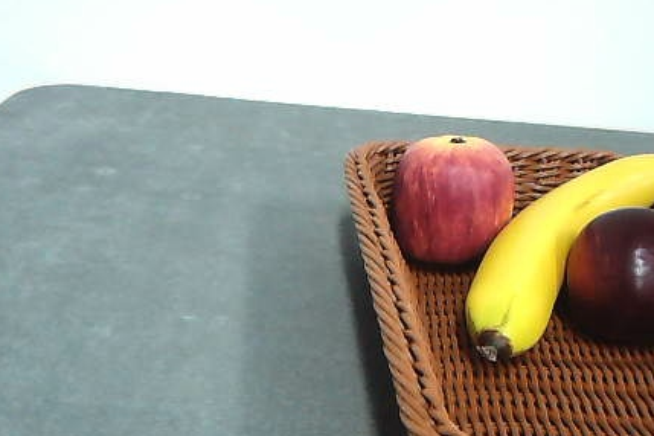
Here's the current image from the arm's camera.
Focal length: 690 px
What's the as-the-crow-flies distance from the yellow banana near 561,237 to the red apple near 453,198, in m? 0.059
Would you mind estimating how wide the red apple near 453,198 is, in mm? 67
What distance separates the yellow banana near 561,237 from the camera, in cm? 36.2
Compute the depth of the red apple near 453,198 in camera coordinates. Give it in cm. 37.2
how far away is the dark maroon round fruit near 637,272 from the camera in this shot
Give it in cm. 32.5
